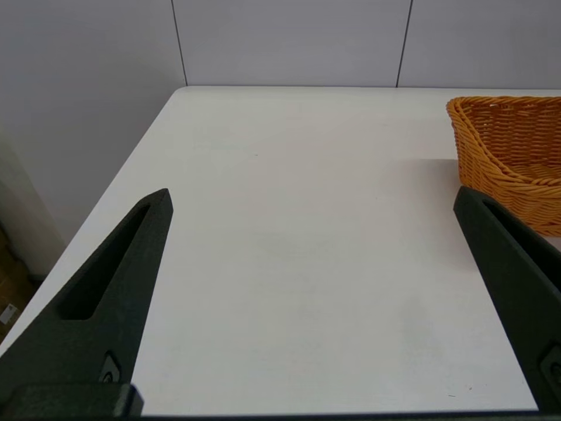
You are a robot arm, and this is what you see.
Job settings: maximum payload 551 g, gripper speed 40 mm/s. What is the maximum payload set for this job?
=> 551 g
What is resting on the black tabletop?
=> The tabletop is white, not black, and a brown woven basket is resting on it.
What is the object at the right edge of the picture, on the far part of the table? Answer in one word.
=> Basket
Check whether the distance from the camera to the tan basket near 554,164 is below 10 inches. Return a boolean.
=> false
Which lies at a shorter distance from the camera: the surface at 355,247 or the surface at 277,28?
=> the surface at 355,247
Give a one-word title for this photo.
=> Tabletop
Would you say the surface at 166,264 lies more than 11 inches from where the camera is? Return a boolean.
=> true
